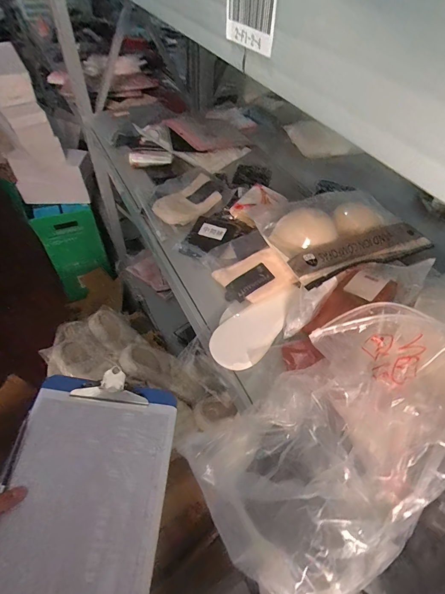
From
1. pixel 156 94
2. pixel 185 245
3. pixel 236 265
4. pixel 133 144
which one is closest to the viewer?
pixel 236 265

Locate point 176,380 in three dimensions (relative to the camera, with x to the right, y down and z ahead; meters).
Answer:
(-0.126, 0.229, 0.865)

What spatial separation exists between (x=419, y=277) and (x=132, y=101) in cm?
98.0

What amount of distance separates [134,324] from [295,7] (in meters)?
1.003

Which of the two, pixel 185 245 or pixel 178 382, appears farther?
pixel 178 382

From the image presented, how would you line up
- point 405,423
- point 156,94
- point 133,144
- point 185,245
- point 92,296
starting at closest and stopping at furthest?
point 405,423, point 185,245, point 133,144, point 156,94, point 92,296

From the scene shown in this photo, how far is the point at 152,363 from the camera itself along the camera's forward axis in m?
0.812

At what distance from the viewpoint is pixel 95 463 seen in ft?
1.445

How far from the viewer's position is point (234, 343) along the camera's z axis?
48.2cm

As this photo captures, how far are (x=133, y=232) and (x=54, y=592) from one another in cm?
123.1

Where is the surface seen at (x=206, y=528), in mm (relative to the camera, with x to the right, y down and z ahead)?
(-41, 612, 835)

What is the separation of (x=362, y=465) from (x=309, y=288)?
0.239 meters

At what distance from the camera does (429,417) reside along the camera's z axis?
350 mm

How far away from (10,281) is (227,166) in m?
1.284

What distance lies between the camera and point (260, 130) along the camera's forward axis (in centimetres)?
95.6

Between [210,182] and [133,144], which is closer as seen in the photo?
[210,182]

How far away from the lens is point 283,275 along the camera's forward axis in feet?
1.787

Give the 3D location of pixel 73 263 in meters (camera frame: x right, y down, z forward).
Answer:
(-0.733, -0.163, 1.554)

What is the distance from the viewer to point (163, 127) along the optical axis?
812mm

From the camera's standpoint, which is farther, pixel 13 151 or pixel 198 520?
pixel 13 151

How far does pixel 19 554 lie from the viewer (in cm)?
36.9

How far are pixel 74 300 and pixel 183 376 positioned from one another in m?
1.078

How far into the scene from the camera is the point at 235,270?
0.550m
